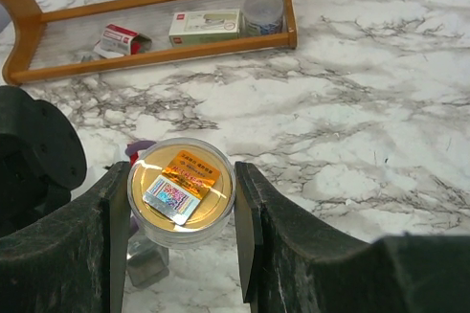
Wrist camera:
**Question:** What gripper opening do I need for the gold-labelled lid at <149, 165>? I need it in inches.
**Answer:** approximately 1.4 inches

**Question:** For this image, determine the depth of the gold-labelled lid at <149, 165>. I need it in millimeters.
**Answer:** approximately 141 millimeters

